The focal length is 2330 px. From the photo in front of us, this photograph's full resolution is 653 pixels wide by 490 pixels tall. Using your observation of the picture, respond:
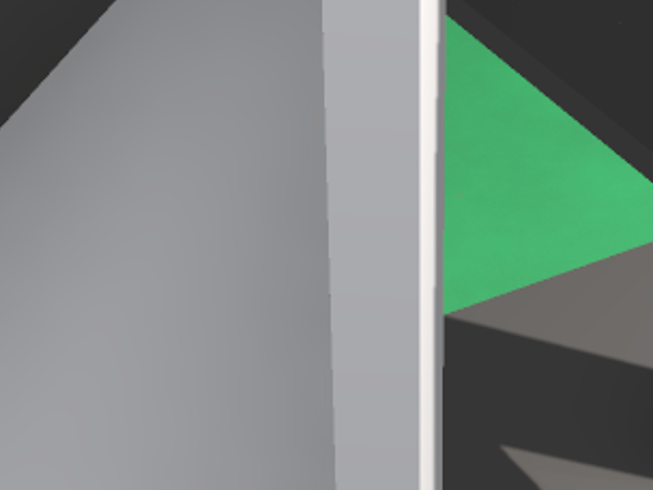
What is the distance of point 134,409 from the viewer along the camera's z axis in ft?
1.036

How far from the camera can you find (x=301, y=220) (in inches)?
13.88

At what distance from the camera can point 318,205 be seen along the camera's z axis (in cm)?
35.6

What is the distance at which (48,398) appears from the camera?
0.318 meters

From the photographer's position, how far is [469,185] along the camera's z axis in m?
0.902
